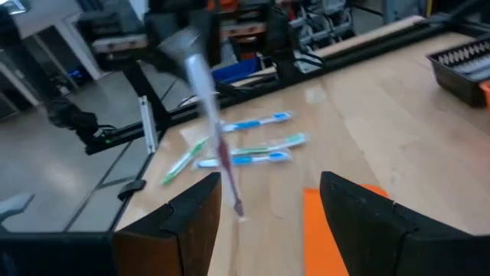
How close are the fingertips to the orange sheet at (324, 261), distance-wise? Roughly is fine. Use a full sentence.
=> The orange sheet at (324, 261) sits 19 cm from the gripper's fingertips.
sideways move needed to align with the blue-bristled toothbrush at (278, 156)? Roughly is fine. Use a full sentence.
=> The left/right gap between the gripper fingers and the blue-bristled toothbrush at (278, 156) measures 4 cm right.
The blue-bristled toothbrush at (278, 156) — depth? Roughly is fine. Use a full sentence.
=> The distance from the camera to the blue-bristled toothbrush at (278, 156) is 40 cm.
